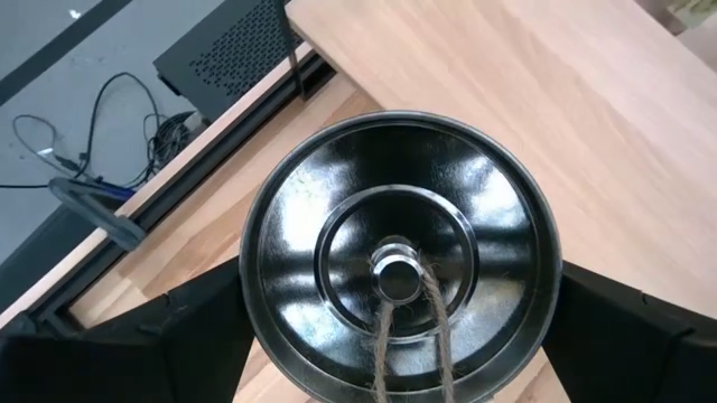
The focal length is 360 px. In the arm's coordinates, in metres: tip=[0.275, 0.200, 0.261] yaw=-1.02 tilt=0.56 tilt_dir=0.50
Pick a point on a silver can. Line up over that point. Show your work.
Silver can: at (400, 271)
Where the gripper would land: (395, 268)
Offset right in the image ≈ -0.003 m
Offset up in the image ≈ -0.002 m
Image right, in the arm's axes = (cos(yaw), sin(yaw)) = (cos(-1.02), sin(-1.02)) = (0.523, -0.852)
Image up, in the arm's axes = (-sin(yaw), cos(yaw)) = (0.852, 0.523)
Move = offset right × image right + offset up × image up = -0.003 × (0.523, -0.852) + (-0.002) × (0.852, 0.523) = (-0.003, 0.002) m
New position = tip + move = (0.275, 0.200) + (-0.003, 0.002) = (0.272, 0.202) m
Length of the move = √((-0.003)² + 0.002²) = 0.004 m
Lined up already (within 0.02 m)? 0.004 < 0.02, so yes
